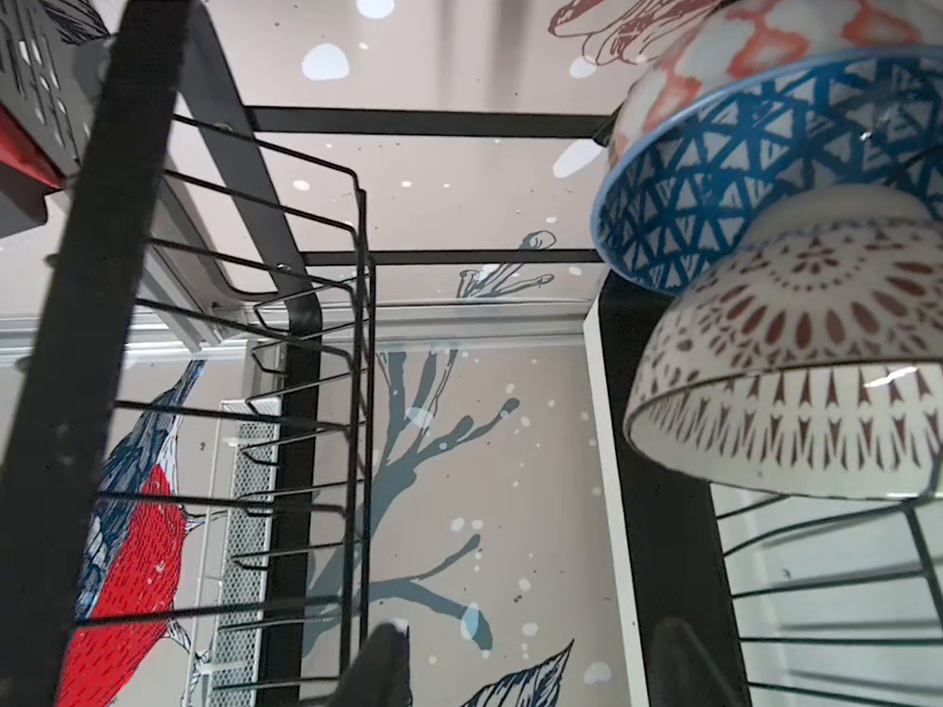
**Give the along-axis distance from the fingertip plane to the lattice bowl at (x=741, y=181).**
16.9 centimetres.

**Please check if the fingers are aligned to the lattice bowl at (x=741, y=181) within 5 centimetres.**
No.

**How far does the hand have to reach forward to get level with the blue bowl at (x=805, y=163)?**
16.4 centimetres.

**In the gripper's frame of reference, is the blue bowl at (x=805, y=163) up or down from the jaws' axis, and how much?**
Up by 2.3 centimetres.

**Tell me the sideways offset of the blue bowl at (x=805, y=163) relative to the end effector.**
Right by 9.9 centimetres.

